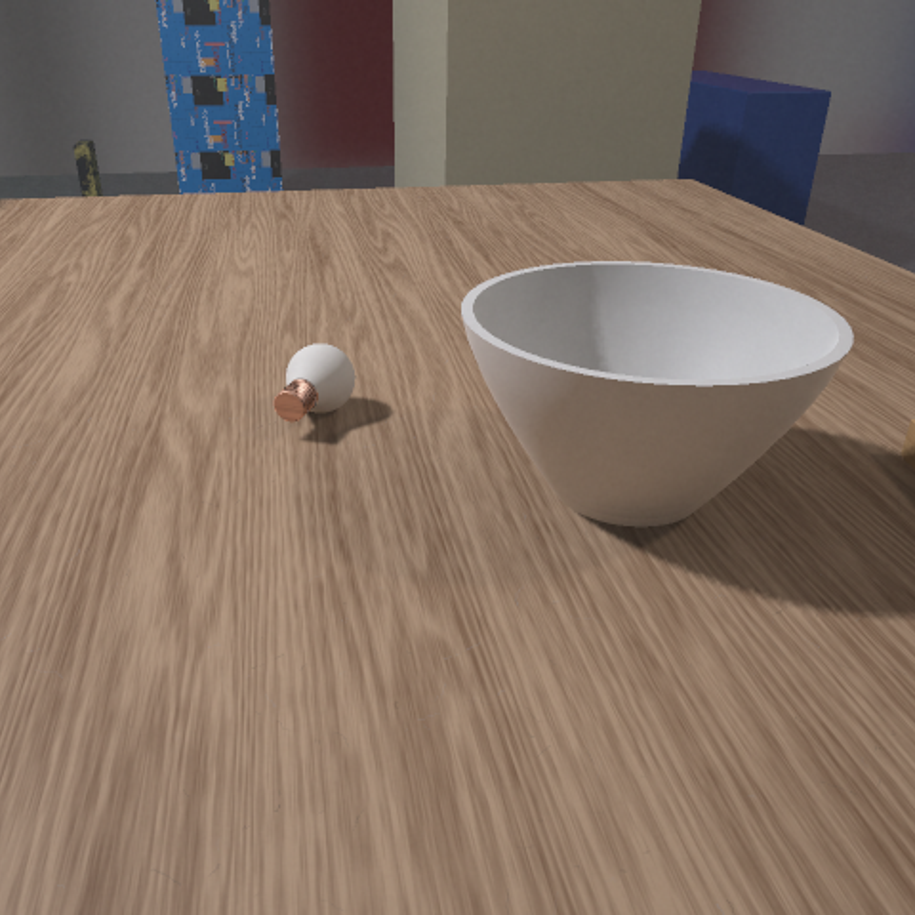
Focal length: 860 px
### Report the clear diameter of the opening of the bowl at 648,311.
about 14.2 centimetres

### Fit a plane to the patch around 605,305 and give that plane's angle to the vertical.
about 23 deg

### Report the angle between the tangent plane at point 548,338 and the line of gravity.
about 26 deg

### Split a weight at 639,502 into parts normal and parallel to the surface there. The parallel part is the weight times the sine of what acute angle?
about 57 deg

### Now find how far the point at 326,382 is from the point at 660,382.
about 19.7 centimetres

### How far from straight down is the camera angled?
about 62 deg

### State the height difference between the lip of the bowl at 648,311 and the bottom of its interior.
about 7.9 centimetres

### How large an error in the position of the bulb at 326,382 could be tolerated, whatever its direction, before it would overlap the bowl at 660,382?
about 8.9 centimetres

